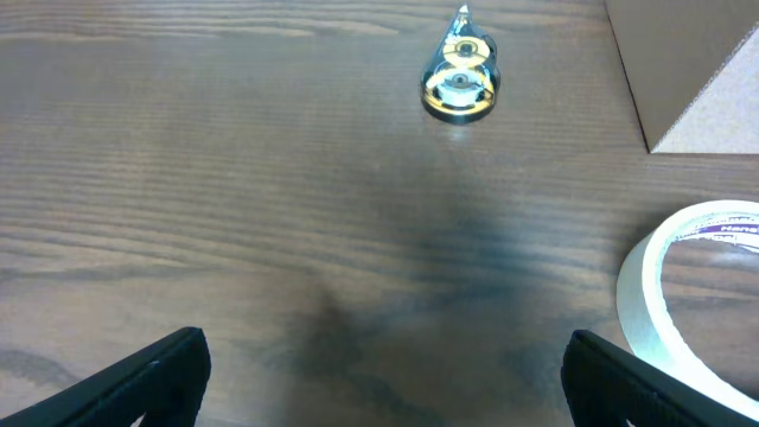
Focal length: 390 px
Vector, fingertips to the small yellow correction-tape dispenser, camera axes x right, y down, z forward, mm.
[46, -115, 132]
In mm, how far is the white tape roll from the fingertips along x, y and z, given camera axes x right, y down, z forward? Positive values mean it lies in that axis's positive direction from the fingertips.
[150, -31, 71]
